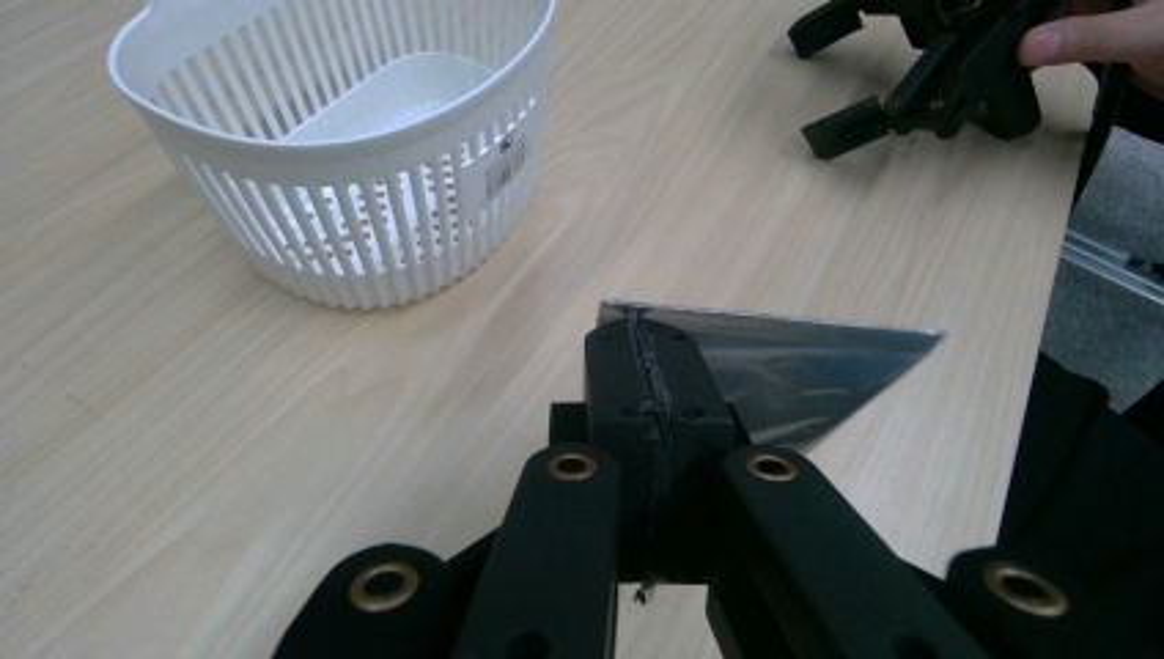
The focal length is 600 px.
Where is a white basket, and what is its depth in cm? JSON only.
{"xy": [344, 113], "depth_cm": 29.1}
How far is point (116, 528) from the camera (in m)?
0.208
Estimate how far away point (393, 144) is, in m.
0.182
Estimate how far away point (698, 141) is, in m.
0.341
